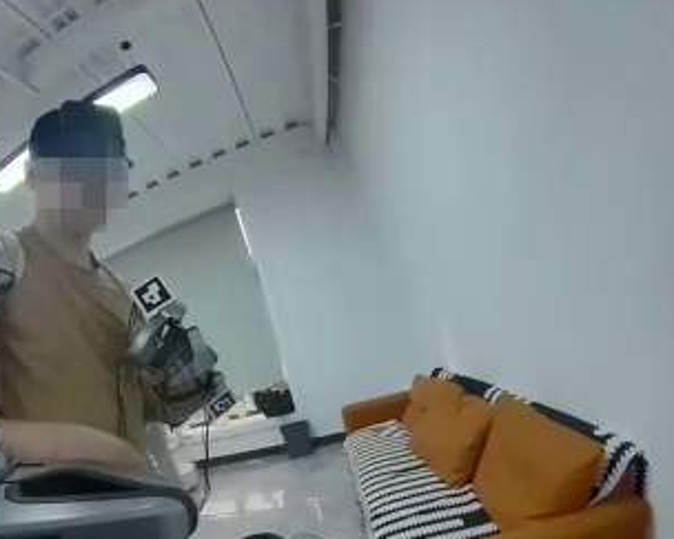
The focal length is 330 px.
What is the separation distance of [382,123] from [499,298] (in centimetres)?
131.6

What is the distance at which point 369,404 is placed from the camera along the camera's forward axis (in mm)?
2181

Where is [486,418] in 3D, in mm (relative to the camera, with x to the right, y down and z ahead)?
(597, 512, 1228)

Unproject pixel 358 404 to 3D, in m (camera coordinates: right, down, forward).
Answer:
(0.177, 0.881, 2.191)

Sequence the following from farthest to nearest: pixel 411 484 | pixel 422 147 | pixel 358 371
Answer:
pixel 358 371, pixel 422 147, pixel 411 484

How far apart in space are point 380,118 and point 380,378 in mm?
2007

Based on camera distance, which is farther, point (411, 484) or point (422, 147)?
point (422, 147)

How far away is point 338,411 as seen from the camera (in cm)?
292.8

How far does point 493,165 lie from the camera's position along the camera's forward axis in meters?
1.28

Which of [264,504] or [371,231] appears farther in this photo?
[371,231]

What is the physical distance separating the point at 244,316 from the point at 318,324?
0.74 meters

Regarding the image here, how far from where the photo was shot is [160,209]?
3.29 m

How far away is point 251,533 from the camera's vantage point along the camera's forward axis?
1542 millimetres

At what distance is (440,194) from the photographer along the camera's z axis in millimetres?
1777

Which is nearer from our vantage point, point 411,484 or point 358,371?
point 411,484

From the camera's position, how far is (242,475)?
8.140 ft

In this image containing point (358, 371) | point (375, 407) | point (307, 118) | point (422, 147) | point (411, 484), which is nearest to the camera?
point (411, 484)

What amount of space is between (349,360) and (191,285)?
1744 millimetres

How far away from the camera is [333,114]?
10.539 ft

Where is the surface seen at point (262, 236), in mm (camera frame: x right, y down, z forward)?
(-681, -332, 3243)

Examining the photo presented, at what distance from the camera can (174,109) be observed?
243.8 cm

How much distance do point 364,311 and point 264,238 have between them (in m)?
1.14

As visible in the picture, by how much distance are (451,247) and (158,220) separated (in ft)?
9.25
